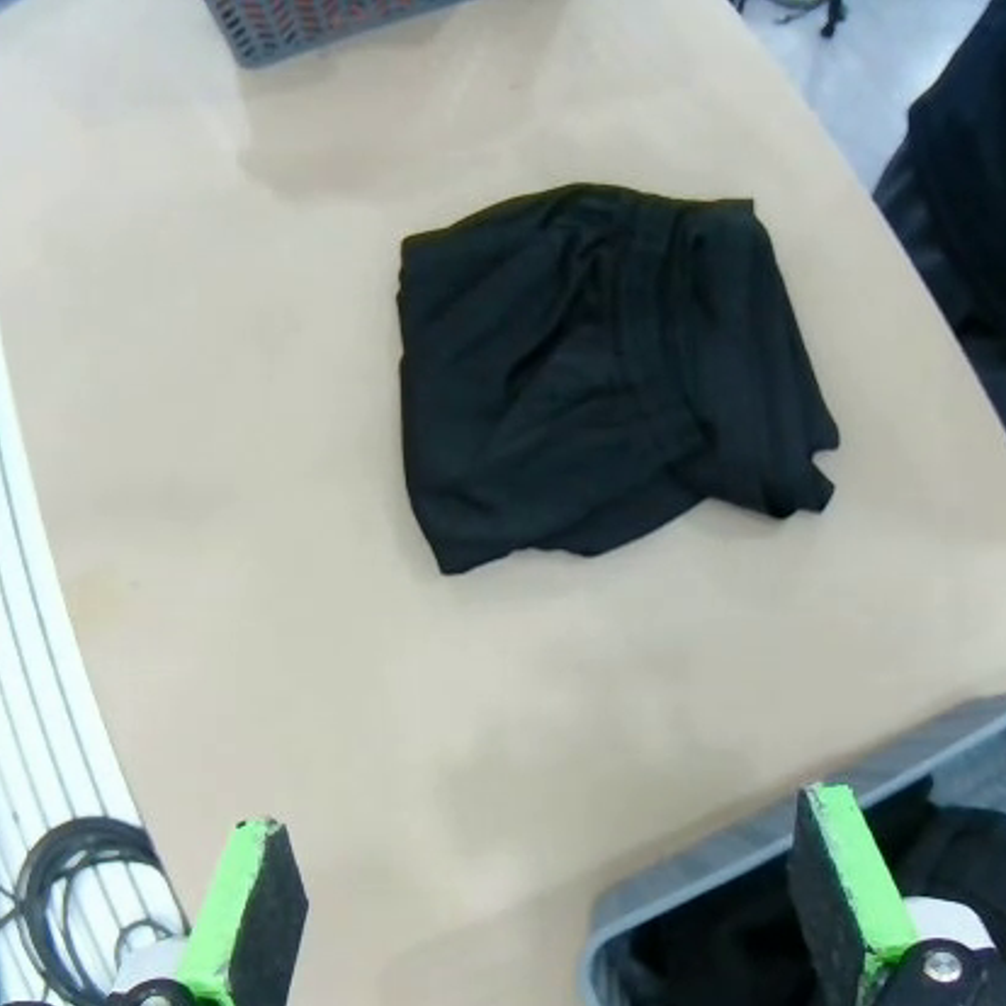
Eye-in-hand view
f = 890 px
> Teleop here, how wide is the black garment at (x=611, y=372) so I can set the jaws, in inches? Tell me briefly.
Around 9.4 in across.
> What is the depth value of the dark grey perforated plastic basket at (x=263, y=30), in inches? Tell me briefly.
20.1 in, roughly.
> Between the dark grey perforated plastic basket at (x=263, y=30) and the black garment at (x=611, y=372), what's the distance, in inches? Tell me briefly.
14.7 in or so.
